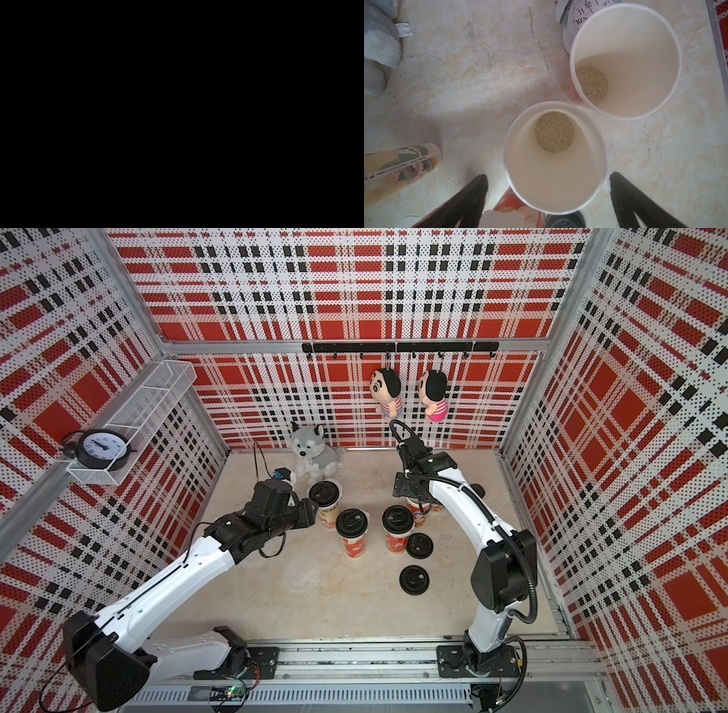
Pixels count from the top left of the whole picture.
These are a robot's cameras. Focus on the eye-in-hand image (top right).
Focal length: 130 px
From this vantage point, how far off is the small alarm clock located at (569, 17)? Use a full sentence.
The small alarm clock located at (569, 17) has a depth from the camera of 226 millimeters.
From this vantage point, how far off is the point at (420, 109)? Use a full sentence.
The point at (420, 109) has a depth from the camera of 289 millimeters.
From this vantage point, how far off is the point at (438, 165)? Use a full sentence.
The point at (438, 165) has a depth from the camera of 282 millimeters.
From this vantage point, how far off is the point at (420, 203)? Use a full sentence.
The point at (420, 203) has a depth from the camera of 290 millimeters.
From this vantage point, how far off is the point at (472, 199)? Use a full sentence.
The point at (472, 199) has a depth from the camera of 82 millimeters.
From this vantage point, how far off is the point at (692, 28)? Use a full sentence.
The point at (692, 28) has a depth from the camera of 267 millimeters.
